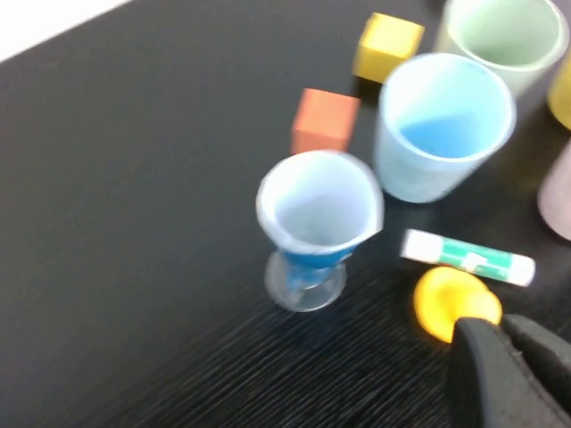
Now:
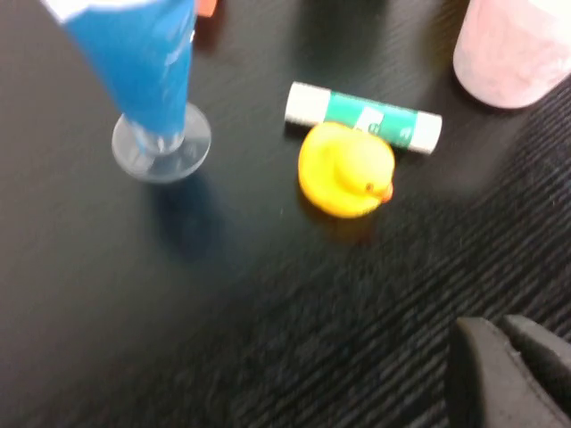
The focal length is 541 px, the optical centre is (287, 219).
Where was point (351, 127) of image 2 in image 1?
[458, 267]
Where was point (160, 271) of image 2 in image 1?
[315, 390]
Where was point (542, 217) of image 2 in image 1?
out of view
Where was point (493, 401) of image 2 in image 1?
on the gripper
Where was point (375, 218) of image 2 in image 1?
hidden
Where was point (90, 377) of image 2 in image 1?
out of view
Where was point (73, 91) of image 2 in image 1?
[235, 235]
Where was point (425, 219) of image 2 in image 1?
hidden
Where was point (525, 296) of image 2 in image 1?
out of view
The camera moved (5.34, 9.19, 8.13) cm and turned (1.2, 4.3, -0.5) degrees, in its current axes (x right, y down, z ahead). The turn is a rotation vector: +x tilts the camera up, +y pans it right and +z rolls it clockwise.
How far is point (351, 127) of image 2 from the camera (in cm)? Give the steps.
In image 1: (458, 267)
Lens distortion: small
Corrected for the turn = (458, 267) rotated by (-1.2, -4.3, 0.5) degrees = (414, 279)
Shift in y = 279 - 127 = 152 px
Pixels from centre = 279 - 219 = 60 px
Depth = (focal length * move down - pixels from centre * move ahead) / shift = (541 * 9.19 - 60 * 8.13) / 152 = (4971.79 - 487.8) / 152 = 4483.99 / 152 = 29.5 cm
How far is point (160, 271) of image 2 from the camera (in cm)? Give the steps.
In image 1: (315, 390)
Lens distortion: small
Corrected for the turn = (315, 390) rotated by (-1.2, -4.3, 0.5) degrees = (273, 402)
Shift in y = 402 - 271 = 131 px
Pixels from centre = 402 - 219 = 183 px
Depth = (focal length * move down - pixels from centre * move ahead) / shift = (541 * 9.19 - 183 * 8.13) / 131 = (4971.79 - 1487.79) / 131 = 3484 / 131 = 26.6 cm
